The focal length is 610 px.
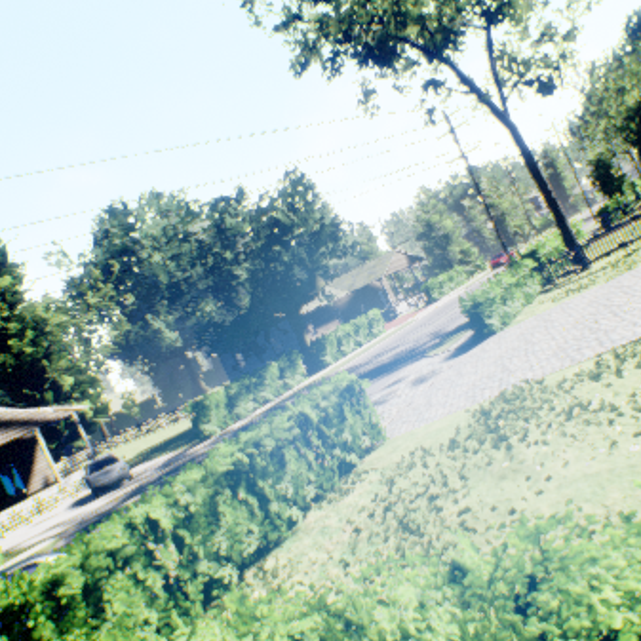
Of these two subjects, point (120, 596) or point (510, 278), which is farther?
point (510, 278)

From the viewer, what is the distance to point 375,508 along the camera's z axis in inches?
405

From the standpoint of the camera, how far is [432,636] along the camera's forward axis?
285 cm

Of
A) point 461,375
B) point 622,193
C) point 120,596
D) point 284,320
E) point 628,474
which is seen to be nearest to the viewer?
point 628,474

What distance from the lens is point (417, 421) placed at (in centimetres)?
1524

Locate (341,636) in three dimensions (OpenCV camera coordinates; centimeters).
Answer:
(12, 168, 326)

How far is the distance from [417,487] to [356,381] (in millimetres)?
5310

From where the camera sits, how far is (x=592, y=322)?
15162 mm

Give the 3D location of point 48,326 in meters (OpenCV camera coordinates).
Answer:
(-27.42, 0.55, 64.38)

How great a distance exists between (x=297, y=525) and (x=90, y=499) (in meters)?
23.2

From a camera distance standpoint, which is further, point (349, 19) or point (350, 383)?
point (349, 19)

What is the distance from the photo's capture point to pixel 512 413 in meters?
10.3

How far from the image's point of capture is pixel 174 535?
10055 millimetres

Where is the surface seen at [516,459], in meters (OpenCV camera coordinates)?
(2.87, 2.02, 8.69)

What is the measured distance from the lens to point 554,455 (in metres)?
8.27

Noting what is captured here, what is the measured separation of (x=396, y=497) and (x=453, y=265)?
6064 centimetres

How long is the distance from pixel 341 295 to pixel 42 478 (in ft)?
104

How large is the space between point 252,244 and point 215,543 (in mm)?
31498

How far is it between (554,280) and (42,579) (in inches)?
1047

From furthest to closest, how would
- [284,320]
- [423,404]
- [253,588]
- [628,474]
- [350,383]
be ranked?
1. [284,320]
2. [423,404]
3. [350,383]
4. [253,588]
5. [628,474]

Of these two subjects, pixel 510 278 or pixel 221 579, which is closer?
pixel 221 579

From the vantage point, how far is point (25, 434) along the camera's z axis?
39.6m

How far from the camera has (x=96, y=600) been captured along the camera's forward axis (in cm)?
877
